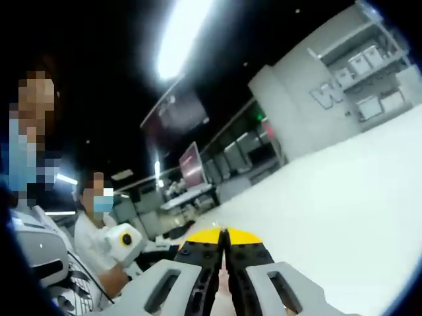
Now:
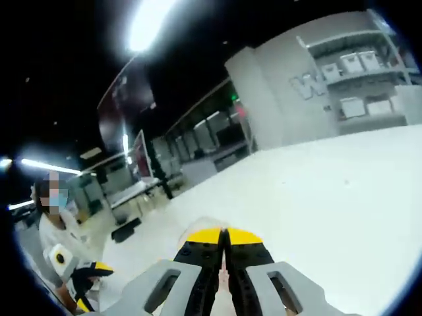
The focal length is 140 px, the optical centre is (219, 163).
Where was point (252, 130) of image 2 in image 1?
[282, 145]
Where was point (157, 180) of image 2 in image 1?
[211, 186]
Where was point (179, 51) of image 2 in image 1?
[204, 75]
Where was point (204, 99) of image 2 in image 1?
[232, 120]
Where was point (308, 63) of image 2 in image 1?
[323, 73]
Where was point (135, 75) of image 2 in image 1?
[183, 94]
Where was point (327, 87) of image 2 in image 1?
[344, 93]
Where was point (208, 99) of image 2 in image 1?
[236, 120]
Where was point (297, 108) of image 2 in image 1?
[321, 118]
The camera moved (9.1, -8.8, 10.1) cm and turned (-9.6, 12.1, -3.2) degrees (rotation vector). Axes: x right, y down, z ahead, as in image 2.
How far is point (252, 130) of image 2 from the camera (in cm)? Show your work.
In image 1: (282, 145)
Lens distortion: too large to triangulate
Depth by eye ≈ 298.0 cm
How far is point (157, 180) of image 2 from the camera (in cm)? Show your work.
In image 1: (211, 186)
Lens distortion: too large to triangulate
Depth by eye ≈ 61.3 cm
